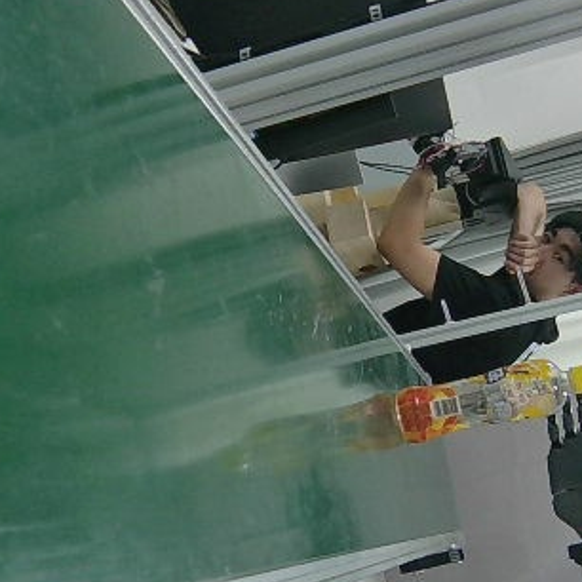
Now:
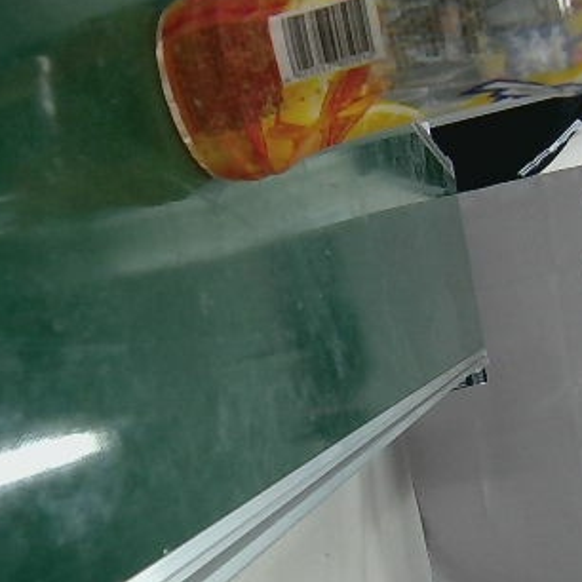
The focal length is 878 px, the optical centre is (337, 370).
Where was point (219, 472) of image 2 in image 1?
[319, 534]
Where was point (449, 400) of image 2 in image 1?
[431, 579]
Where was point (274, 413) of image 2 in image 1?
[338, 516]
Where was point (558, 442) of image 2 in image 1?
out of view
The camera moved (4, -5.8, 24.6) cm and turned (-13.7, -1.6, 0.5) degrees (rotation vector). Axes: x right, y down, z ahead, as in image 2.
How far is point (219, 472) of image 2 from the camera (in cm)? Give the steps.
Same point in image 1: (319, 534)
Lens distortion: small
Corrected for the turn = (319, 534) rotated by (13.7, 1.6, -0.5) degrees = (344, 322)
Shift in y = 322 − 472 = -150 px
Pixels from centre = 322 − 370 = -48 px
Depth = (focal length × move down − pixels from centre × move ahead) ÷ shift = (878 × (-5.8) − (-48) × 24.6) ÷ (-150) = (-5092.4 − (-1180.8)) ÷ (-150) = -3911.6 ÷ (-150) = 26.1 cm
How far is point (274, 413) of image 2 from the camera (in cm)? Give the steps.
Same point in image 1: (338, 516)
Lens distortion: small
Corrected for the turn = (338, 516) rotated by (13.7, 1.6, -0.5) degrees = (363, 305)
Shift in y = 305 − 413 = -108 px
Pixels from centre = 305 − 370 = -65 px
Depth = (focal length × move down − pixels from centre × move ahead) ÷ shift = (878 × (-5.8) − (-65) × 24.6) ÷ (-108) = (-5092.4 − (-1599)) ÷ (-108) = -3493.4 ÷ (-108) = 32.3 cm
